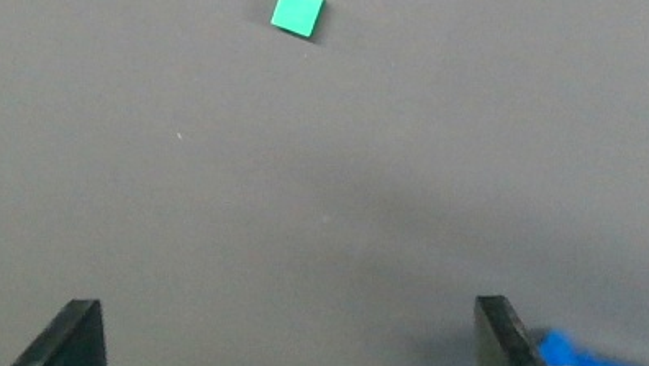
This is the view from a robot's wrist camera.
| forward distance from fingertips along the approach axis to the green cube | 0.393 m |
